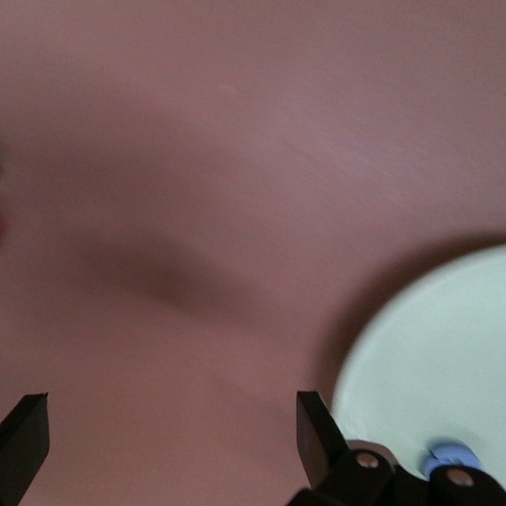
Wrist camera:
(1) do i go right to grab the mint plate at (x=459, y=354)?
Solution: Yes
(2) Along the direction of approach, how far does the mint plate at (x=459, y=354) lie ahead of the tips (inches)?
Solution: 3.1 inches
